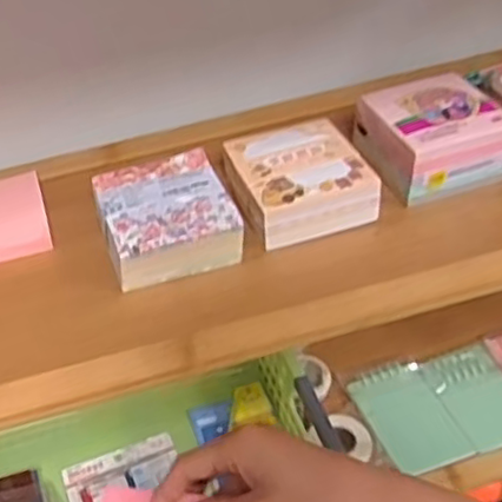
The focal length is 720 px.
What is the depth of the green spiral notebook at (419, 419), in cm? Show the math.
Opposite edges: (379, 370), (443, 469)
Physical size ≈ 11.1 cm
Apparent size = sqrt((443 - 379)^2 + (469 - 370)^2) = 118 px
Distance from the camera = focal length * physical size / apparent size = 720 * 11.1 / 118 = 67.7 cm
